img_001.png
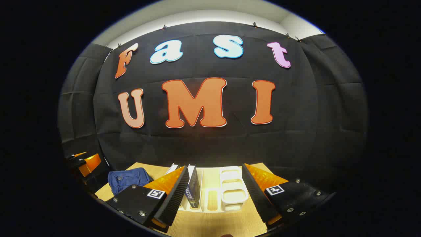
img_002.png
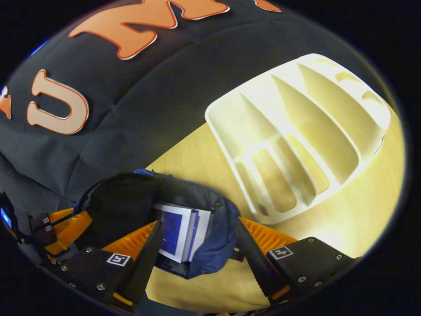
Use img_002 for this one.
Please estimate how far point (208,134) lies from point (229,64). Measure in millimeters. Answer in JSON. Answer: {"value_mm": 275}
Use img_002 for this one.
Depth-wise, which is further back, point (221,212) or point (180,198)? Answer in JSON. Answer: {"value": "point (180,198)"}
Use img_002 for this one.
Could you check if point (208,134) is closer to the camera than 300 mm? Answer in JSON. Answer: {"value": false}
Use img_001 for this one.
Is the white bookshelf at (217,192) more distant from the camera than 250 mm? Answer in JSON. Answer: {"value": true}
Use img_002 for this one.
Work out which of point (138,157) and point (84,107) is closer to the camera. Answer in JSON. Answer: {"value": "point (84,107)"}
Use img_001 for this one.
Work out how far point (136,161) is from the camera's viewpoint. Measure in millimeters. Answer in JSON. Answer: {"value_mm": 724}
